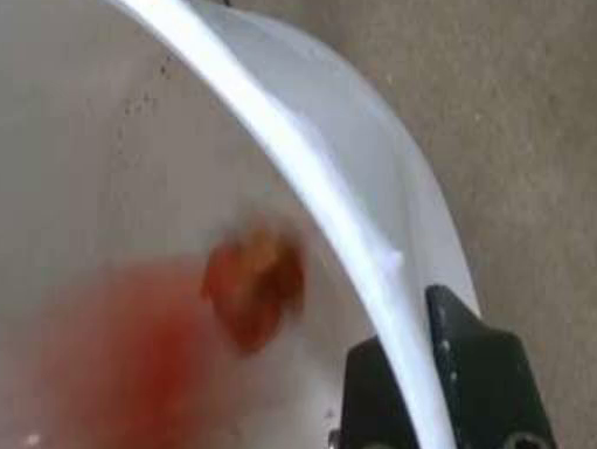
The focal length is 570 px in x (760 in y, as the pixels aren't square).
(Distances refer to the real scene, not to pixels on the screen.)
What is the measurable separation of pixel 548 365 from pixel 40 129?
61.7 cm

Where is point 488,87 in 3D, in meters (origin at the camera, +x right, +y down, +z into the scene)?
(0.238, -0.129, 0.699)

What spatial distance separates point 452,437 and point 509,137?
2.105ft

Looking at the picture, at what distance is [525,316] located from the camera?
2.223 feet

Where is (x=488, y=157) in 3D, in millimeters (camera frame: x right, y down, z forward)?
(240, -64, 701)

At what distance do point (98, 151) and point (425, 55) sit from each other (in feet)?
1.982

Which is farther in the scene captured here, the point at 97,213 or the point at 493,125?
the point at 493,125

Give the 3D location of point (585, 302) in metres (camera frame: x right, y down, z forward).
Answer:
(0.337, 0.068, 0.632)

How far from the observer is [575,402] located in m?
0.642

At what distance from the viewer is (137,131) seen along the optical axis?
0.707 ft

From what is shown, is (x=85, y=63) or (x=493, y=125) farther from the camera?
(x=493, y=125)

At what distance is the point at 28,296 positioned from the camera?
0.746 feet

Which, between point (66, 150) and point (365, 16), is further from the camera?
point (365, 16)

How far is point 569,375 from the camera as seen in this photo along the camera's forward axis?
2.119ft

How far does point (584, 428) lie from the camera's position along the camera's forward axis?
2.082 ft

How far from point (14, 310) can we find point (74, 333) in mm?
21

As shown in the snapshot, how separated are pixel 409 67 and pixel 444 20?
6.4 cm

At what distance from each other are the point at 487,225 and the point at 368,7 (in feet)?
0.928

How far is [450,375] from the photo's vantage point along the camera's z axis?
4.39 inches

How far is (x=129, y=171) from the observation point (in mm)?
221

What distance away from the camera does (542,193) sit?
0.660 meters
